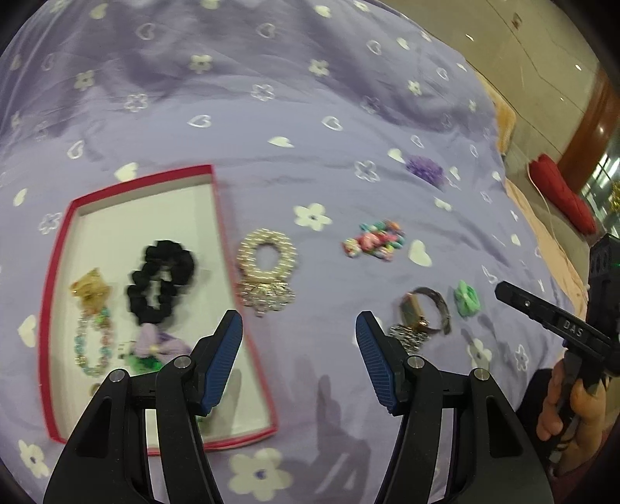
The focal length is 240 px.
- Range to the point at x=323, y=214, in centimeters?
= 28.3
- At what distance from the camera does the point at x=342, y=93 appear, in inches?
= 17.0
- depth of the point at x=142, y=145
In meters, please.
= 0.288
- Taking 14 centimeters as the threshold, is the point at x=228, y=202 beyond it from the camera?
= yes
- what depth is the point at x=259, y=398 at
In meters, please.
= 0.157
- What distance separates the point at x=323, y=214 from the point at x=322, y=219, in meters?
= 0.008
